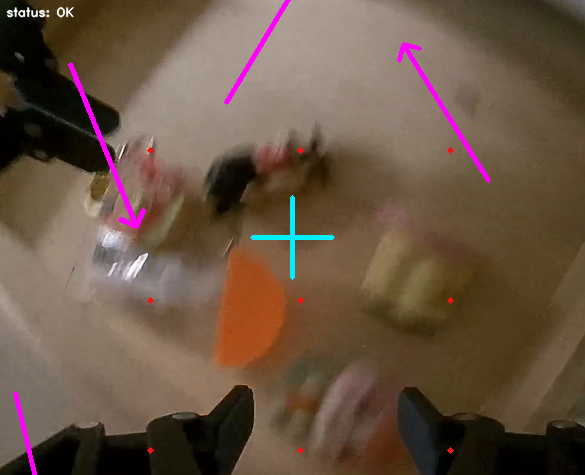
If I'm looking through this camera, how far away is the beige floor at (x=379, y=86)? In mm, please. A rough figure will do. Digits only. 243
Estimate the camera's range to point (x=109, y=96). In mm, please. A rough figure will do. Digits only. 294
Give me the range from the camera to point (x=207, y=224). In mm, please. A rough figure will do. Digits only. 259
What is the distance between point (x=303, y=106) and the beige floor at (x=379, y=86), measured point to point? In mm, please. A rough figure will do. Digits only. 46
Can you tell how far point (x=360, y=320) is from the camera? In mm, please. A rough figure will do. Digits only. 228
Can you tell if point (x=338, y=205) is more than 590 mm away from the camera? no
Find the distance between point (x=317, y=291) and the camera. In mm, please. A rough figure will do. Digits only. 237
